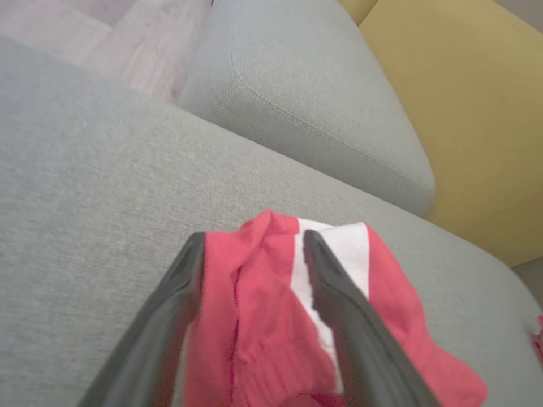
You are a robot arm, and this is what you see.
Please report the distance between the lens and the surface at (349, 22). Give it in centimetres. 107.1 centimetres
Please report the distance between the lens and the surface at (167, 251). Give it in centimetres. 15.5 centimetres
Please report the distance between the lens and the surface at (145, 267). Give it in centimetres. 14.3 centimetres
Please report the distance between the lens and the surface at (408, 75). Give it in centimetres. 92.9 centimetres
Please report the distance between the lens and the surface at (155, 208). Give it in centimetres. 16.6 centimetres
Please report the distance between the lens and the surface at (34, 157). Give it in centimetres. 14.2 centimetres
